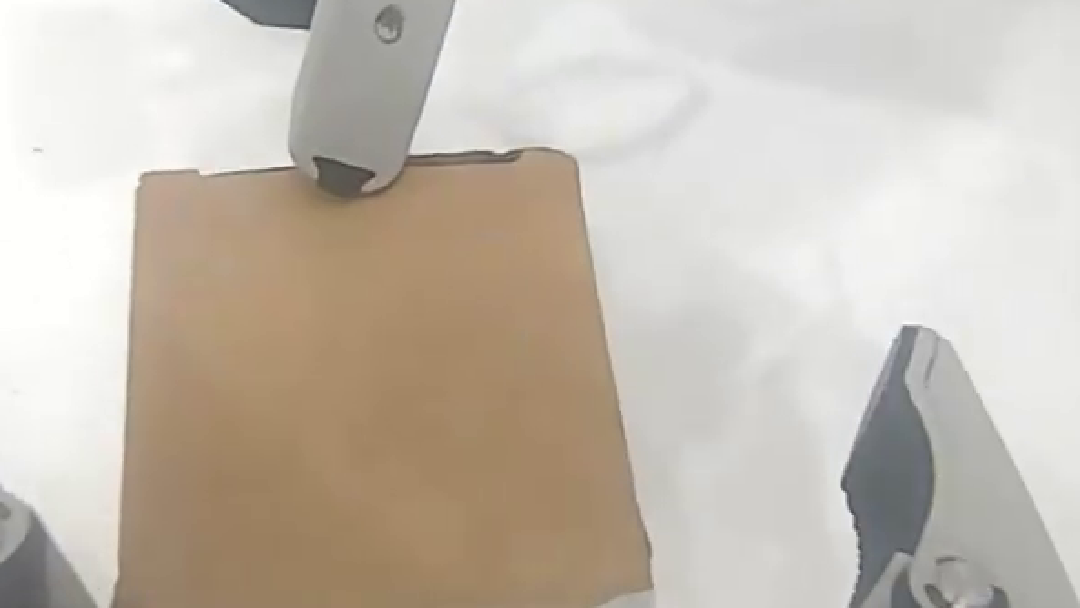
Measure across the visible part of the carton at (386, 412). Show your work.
Real size ≈ 7.9 cm
Edge pixels: (127, 429), (617, 397)
Apparent size = √((617 − 127)² + (429 − 397)²) = 491 px
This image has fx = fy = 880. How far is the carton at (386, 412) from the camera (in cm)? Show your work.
Depth = focal length × real size ÷ apparent size = 880 × 7.9 ÷ 491 = 14.2 cm
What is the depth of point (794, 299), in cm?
24.9
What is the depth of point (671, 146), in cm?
27.2
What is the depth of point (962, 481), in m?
0.09
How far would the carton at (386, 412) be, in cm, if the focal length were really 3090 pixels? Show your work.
Depth = focal length × real size ÷ apparent size = 3090 × 7.9 ÷ 491 = 49.7 cm
